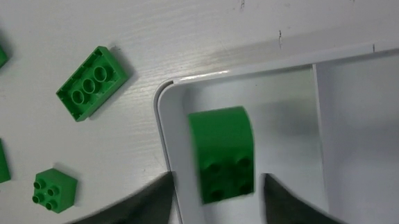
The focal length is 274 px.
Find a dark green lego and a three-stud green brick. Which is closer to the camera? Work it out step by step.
Dark green lego: at (222, 154), depth ≈ 13.4 cm
Three-stud green brick: at (92, 83), depth ≈ 23.2 cm
Comparison: 13.4 < 23.2
Closer to the camera: dark green lego
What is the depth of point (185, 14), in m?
0.20
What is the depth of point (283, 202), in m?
0.10
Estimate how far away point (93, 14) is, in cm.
22.1
